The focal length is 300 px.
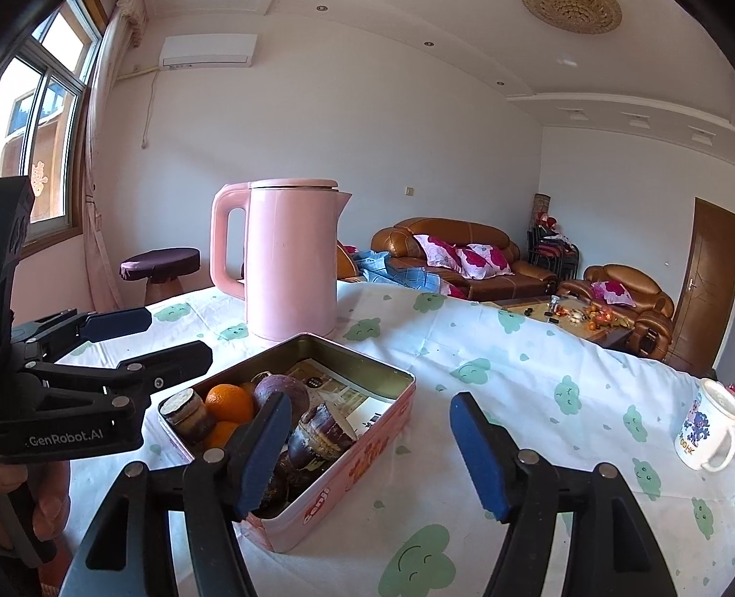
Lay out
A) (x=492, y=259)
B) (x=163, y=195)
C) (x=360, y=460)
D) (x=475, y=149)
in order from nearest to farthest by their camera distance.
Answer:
(x=360, y=460) < (x=163, y=195) < (x=492, y=259) < (x=475, y=149)

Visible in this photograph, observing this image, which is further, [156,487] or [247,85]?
[247,85]

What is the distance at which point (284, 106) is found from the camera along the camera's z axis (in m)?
2.08

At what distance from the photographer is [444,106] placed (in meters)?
2.78

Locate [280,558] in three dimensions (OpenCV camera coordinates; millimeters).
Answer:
(-57, 166, 129)

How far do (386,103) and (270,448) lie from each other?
3134 millimetres

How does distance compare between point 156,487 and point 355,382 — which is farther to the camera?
point 355,382

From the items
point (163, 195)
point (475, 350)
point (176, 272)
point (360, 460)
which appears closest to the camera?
point (360, 460)

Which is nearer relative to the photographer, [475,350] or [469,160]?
[475,350]

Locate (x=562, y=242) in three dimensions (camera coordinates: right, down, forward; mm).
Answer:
(2657, -813, 3372)

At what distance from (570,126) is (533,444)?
16.505 ft

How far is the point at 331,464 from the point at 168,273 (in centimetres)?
195.8

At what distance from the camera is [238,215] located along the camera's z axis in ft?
7.13

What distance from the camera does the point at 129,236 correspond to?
1764 millimetres

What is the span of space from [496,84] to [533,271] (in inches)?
98.86

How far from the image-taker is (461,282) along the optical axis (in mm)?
2280

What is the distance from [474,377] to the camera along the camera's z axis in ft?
1.18

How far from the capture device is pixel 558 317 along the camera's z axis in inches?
63.40

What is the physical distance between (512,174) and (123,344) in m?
4.43

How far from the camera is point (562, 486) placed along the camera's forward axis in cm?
6.3

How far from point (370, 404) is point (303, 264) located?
0.19 m

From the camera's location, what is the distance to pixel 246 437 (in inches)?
3.38

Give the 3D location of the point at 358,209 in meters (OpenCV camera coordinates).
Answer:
(-0.084, -0.847, 2.724)
